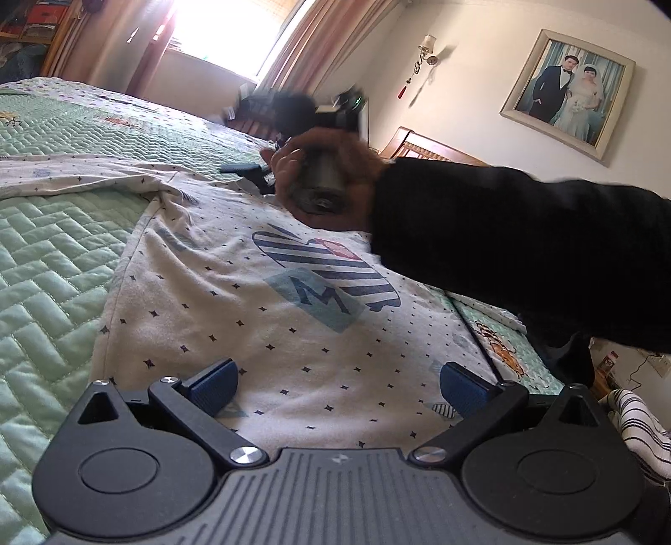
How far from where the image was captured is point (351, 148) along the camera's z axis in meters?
0.272

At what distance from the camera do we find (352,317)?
0.243 meters

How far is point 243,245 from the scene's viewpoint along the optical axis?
9.86 inches

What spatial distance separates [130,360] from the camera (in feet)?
0.340

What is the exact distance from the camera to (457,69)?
1796 millimetres

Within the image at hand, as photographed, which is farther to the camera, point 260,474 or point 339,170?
point 339,170

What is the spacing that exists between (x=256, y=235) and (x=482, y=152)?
1.863 metres

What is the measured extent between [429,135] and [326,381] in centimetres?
220.1

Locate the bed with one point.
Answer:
[50, 252]

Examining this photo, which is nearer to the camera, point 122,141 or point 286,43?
point 122,141

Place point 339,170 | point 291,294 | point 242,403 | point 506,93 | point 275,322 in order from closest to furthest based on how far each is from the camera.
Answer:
point 242,403
point 275,322
point 291,294
point 339,170
point 506,93

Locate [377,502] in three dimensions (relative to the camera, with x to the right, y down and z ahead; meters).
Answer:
(0.007, 0.038, 0.047)

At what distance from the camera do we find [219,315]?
159 mm

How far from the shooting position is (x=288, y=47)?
75.60 inches

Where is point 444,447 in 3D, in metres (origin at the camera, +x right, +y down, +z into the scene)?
(0.024, 0.036, 0.063)

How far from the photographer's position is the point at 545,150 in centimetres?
139.2

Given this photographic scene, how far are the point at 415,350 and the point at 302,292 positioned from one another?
0.104 m

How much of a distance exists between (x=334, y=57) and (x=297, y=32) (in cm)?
39.5
